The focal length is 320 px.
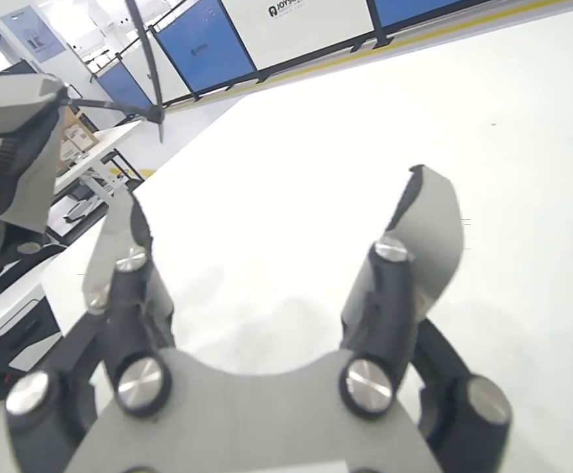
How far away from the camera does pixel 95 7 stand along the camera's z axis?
4632 millimetres

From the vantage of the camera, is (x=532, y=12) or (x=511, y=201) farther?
(x=532, y=12)

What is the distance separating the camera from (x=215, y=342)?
240 mm

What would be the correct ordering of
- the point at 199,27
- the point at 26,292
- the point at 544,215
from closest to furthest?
the point at 544,215, the point at 26,292, the point at 199,27

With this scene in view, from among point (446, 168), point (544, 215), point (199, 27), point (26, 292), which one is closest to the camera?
point (544, 215)

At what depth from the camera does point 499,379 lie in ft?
0.517

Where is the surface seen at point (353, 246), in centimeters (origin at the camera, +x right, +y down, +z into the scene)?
(5.4, 0.4, 24.5)

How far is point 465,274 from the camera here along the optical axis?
0.194 m

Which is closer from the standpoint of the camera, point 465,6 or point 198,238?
point 198,238

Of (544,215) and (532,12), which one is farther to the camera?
(532,12)

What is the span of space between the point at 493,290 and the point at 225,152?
41.7 cm

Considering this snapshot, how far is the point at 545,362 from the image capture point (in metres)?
0.154

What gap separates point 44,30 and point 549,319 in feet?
20.464

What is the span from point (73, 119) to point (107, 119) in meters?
4.033

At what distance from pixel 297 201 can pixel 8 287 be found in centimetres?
175.6

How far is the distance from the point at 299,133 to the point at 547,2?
6.767 ft

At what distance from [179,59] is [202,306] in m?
4.027

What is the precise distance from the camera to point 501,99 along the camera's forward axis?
0.277 meters

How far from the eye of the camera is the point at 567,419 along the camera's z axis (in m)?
0.141

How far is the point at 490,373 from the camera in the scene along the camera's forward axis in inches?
6.31

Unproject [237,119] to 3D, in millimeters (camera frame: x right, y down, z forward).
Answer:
(-99, -253, 581)

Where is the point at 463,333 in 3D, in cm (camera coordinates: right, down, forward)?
(9.3, 4.7, 17.5)

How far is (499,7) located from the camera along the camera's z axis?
1656mm
